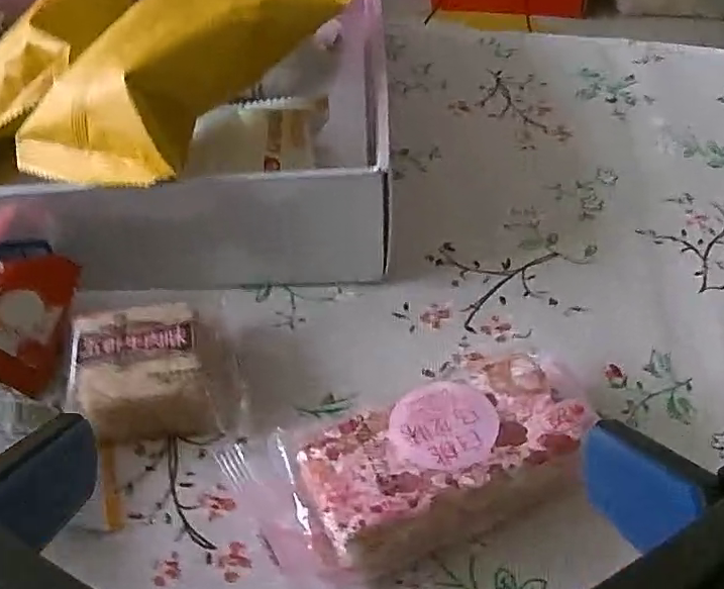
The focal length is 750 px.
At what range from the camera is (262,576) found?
0.592ft

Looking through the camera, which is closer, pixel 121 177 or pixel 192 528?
pixel 192 528

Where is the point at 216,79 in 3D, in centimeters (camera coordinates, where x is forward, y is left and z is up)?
(22.7, 4.6, 6.8)

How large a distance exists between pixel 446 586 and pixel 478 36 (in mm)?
269

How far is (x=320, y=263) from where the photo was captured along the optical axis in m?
0.237

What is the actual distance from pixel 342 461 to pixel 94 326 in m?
0.084

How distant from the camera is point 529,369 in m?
0.195

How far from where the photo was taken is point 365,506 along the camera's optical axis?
0.170 m

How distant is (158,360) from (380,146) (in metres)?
0.089

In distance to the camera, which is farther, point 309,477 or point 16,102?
point 16,102

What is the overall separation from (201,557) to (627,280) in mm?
164

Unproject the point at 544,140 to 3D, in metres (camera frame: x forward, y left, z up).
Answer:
(0.298, -0.075, 0.062)

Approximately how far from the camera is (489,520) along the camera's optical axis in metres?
0.184

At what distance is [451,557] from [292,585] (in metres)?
0.041

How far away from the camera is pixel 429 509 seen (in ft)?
0.561

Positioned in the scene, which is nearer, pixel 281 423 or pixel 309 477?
pixel 309 477

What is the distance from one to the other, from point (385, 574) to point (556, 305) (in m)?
0.106

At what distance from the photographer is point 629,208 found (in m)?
0.272

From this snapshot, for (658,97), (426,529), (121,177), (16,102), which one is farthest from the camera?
(658,97)

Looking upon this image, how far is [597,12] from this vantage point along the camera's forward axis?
1004mm

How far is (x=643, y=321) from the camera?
235mm

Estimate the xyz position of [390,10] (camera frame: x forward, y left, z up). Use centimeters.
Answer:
(101.9, -4.2, 40.5)

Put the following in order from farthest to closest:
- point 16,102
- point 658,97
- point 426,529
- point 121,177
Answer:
1. point 658,97
2. point 16,102
3. point 121,177
4. point 426,529
